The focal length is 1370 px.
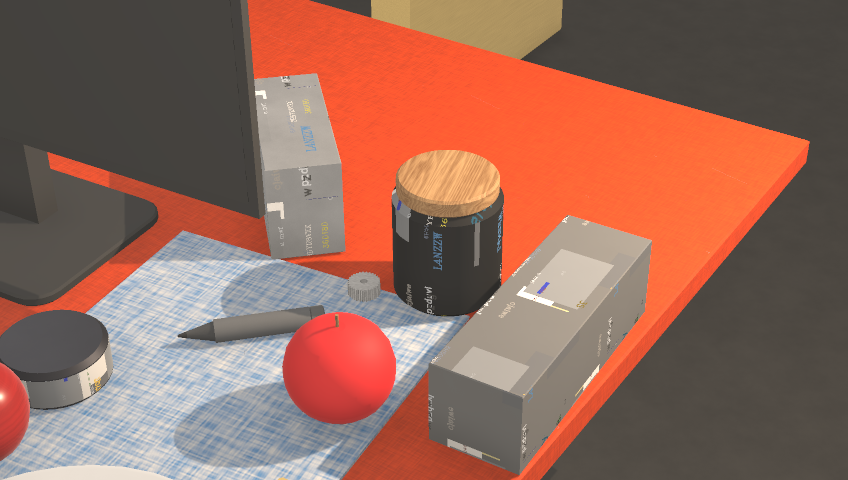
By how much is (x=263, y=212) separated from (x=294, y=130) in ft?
0.48

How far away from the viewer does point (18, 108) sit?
1.13 meters

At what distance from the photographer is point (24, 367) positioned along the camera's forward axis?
1.00 metres

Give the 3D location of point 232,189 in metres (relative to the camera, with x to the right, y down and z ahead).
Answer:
(-0.147, -0.039, 1.052)

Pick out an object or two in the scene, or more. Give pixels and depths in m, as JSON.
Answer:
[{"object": "box", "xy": [299, 168], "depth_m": 1.132}]

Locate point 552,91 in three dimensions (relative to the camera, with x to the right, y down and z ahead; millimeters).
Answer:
(134, -155, 1435)

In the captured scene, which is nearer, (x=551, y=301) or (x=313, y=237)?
(x=551, y=301)

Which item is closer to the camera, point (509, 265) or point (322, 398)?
point (322, 398)

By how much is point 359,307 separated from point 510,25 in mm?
1812

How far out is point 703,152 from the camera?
1329 millimetres

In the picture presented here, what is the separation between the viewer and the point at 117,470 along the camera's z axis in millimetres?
934

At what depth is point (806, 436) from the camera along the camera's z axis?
1951 mm

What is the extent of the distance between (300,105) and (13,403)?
40.0 centimetres

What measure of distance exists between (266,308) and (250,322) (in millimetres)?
45

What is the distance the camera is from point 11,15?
1.08m

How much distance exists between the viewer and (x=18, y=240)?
119.2 centimetres

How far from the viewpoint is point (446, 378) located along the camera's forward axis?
3.118ft

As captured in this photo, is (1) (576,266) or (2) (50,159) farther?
(2) (50,159)
